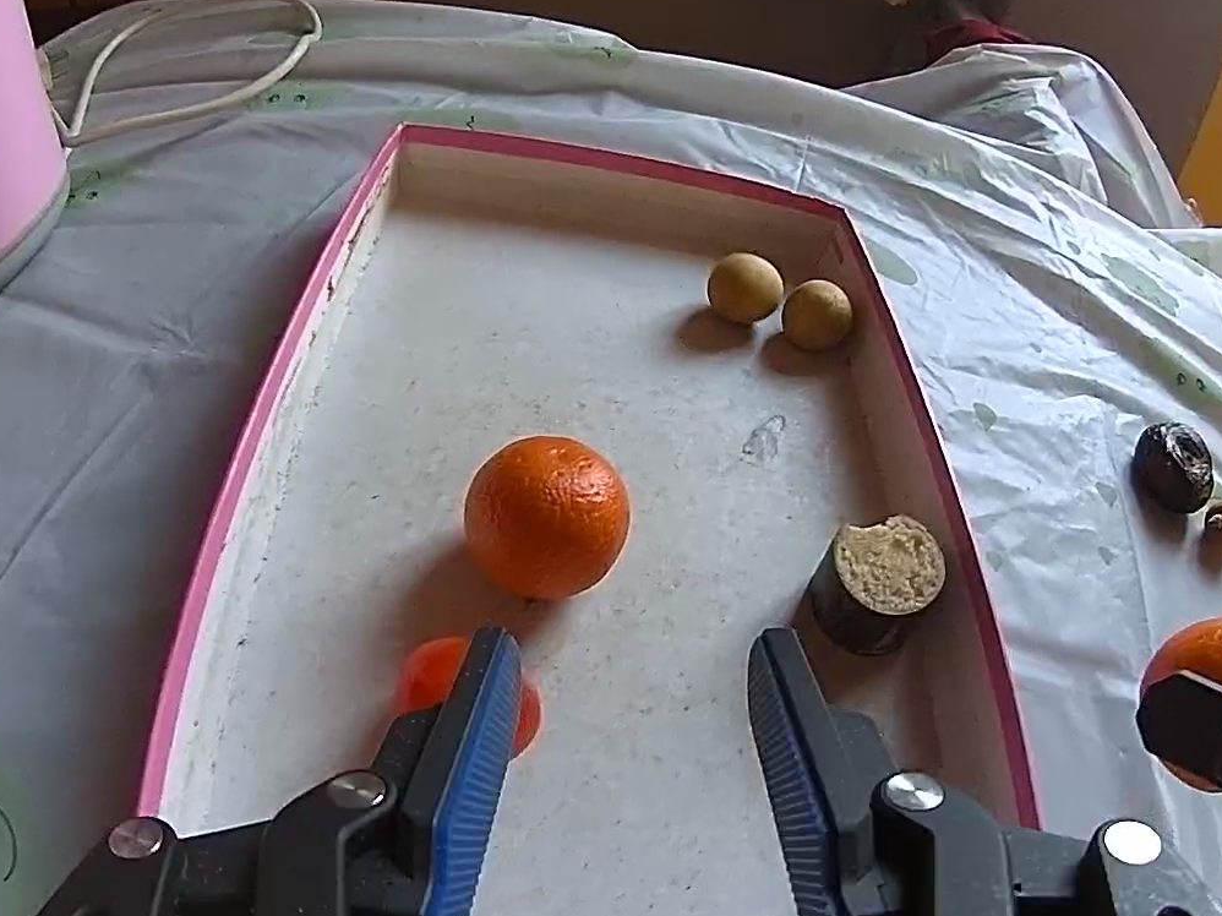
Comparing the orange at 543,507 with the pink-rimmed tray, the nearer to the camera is the orange.
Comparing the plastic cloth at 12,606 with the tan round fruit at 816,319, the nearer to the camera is the plastic cloth.
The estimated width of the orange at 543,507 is 38 millimetres.
